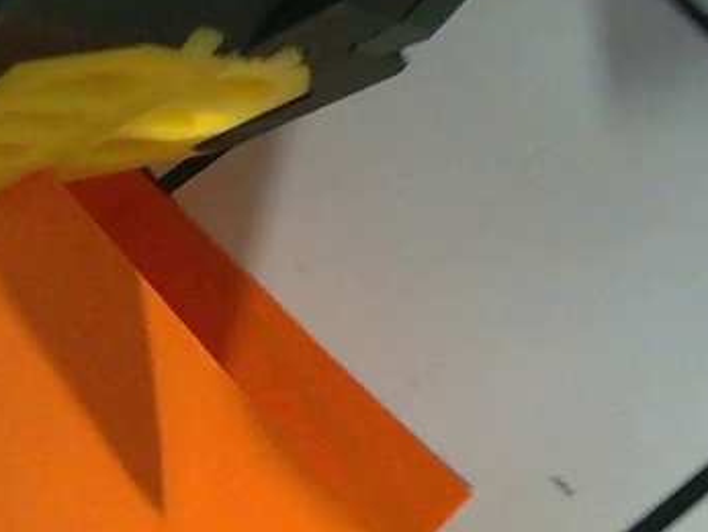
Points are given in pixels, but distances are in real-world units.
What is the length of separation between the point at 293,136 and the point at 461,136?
0.102 ft

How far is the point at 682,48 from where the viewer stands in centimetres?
14.7

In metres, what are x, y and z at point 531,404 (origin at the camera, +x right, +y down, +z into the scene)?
(0.029, 0.023, 0.132)

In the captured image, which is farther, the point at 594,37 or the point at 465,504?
the point at 594,37

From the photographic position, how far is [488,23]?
0.154m

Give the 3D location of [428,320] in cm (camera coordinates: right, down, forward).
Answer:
(1.3, 0.9, 13.9)

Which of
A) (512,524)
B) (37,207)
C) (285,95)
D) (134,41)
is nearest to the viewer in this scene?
(134,41)

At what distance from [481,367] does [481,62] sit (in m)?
0.058

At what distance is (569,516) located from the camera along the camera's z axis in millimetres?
125

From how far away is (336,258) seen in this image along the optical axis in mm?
145

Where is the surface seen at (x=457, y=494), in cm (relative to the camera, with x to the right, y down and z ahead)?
(1.7, 3.7, 12.9)

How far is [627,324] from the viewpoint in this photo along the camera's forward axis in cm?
13.3

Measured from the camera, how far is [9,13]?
0.065 metres

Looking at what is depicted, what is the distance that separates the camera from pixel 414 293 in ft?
0.462

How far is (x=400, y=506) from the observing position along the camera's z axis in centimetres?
13.0

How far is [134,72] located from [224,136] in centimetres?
3.9

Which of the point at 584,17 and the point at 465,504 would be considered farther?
the point at 584,17

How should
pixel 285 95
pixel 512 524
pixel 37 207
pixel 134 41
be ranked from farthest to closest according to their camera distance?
pixel 37 207, pixel 512 524, pixel 285 95, pixel 134 41

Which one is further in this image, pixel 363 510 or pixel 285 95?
pixel 363 510

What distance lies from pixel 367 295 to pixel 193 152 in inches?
1.51

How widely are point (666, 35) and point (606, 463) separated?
0.260 ft

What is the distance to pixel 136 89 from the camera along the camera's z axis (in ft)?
0.282

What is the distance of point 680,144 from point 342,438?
3.10 inches
